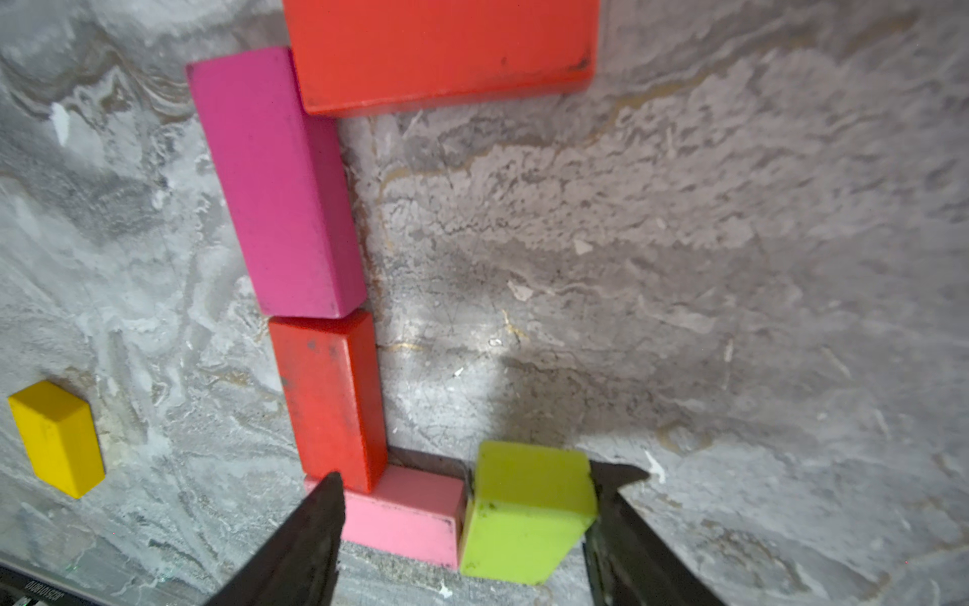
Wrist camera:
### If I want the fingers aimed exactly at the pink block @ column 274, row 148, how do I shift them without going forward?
4.5cm left; 8.2cm up

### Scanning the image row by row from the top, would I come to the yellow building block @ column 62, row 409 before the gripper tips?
Yes

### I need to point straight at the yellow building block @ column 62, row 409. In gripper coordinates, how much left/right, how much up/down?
19.6cm left; 3.0cm down

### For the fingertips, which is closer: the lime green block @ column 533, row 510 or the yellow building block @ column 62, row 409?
The lime green block

